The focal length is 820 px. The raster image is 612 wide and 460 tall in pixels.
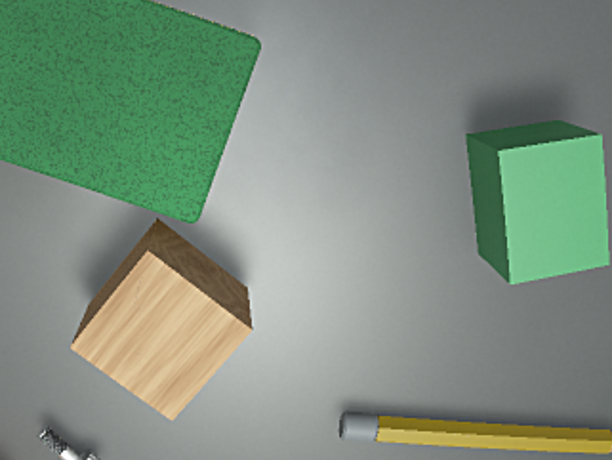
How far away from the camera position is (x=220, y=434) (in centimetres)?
29.6

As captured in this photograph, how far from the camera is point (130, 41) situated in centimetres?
22.8

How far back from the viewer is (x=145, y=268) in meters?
0.236

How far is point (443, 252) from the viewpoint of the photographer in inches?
11.29

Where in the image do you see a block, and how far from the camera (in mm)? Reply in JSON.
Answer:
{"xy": [164, 321], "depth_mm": 241}

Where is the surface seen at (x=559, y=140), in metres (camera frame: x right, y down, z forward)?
(0.079, -0.028, 0.245)

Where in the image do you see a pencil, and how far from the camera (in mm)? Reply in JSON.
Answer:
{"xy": [479, 434], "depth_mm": 296}

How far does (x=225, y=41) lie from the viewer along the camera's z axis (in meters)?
0.231

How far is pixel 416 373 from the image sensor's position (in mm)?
298

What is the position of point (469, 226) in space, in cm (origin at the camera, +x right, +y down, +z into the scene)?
(5.8, -0.2, 28.5)

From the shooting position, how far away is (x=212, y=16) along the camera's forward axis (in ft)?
0.847

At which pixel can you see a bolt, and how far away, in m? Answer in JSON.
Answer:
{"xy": [71, 457], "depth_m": 0.282}

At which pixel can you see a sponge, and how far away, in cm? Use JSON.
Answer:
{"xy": [88, 84], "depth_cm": 23.0}

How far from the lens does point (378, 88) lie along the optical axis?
27.0 centimetres
